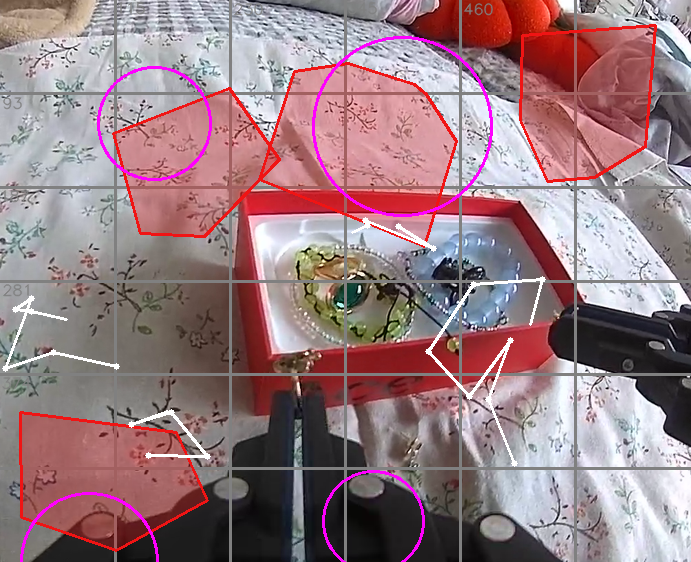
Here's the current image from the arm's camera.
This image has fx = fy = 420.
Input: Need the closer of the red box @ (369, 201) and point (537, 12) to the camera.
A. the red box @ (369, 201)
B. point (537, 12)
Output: A
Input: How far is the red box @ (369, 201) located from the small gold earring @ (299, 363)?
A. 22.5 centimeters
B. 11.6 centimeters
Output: B
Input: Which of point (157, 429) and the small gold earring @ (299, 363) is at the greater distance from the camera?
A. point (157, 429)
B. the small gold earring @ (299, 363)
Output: A
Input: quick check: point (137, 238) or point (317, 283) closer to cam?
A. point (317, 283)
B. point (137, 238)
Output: A
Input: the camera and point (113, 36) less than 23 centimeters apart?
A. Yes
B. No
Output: B
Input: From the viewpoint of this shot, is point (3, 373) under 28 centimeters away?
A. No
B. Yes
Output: B
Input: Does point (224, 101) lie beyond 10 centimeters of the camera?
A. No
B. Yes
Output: B
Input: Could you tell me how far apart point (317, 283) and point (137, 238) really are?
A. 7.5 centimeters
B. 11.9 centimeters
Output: B
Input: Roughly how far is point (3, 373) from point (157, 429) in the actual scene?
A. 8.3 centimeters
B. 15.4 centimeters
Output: A
